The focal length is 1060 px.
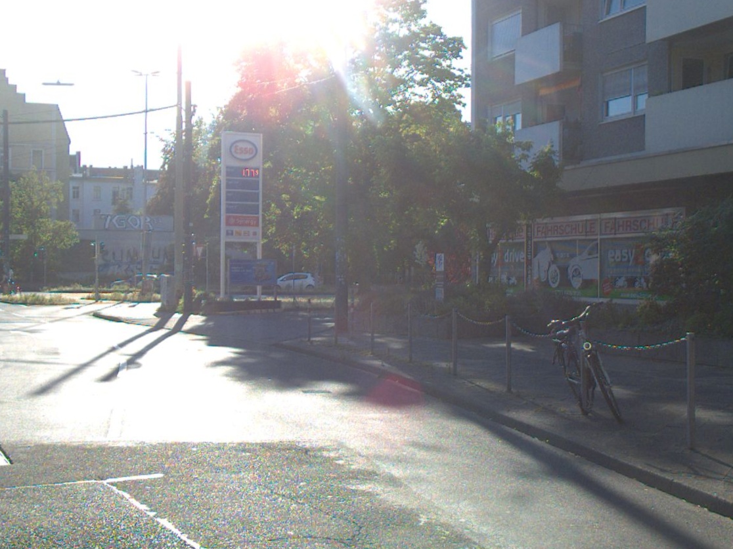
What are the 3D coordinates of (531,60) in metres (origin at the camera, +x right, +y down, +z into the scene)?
(5.02, -6.25, 32.46)

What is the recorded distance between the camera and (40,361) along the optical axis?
18434 millimetres

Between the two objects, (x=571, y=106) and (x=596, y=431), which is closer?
(x=596, y=431)

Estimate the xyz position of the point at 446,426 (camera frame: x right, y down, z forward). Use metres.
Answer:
(0.85, 1.54, 11.30)

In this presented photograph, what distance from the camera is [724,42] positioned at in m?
26.5

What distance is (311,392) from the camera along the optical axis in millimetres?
14296

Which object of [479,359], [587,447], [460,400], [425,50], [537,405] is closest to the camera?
[587,447]

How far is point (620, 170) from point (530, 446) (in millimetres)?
18151

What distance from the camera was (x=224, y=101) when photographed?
55.4 m

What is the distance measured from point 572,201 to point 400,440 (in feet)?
72.9

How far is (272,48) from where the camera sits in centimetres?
5168

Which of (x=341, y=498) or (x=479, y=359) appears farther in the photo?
(x=479, y=359)

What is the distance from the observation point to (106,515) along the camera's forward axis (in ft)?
22.0

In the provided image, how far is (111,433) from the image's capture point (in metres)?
10.2

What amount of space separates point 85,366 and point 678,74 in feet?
57.5

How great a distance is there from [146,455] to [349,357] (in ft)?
36.2

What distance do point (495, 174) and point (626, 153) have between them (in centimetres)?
508

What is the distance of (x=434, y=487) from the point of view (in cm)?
790

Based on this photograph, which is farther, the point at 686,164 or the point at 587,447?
the point at 686,164

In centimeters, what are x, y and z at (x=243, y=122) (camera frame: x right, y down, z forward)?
(-622, -730, 5349)

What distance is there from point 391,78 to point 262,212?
11.7m

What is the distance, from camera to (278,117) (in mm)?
53927

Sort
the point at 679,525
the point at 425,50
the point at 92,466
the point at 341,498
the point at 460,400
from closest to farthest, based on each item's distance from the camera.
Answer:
the point at 679,525 < the point at 341,498 < the point at 92,466 < the point at 460,400 < the point at 425,50
